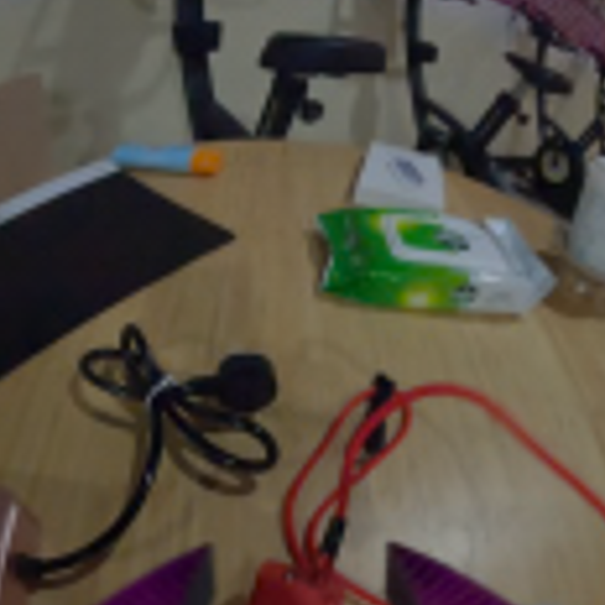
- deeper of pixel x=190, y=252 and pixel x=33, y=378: Pixel x=190, y=252.
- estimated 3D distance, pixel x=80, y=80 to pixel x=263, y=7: 82.7 cm.
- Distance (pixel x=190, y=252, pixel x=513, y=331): 29.8 cm.
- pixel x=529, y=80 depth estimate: 146.7 cm.
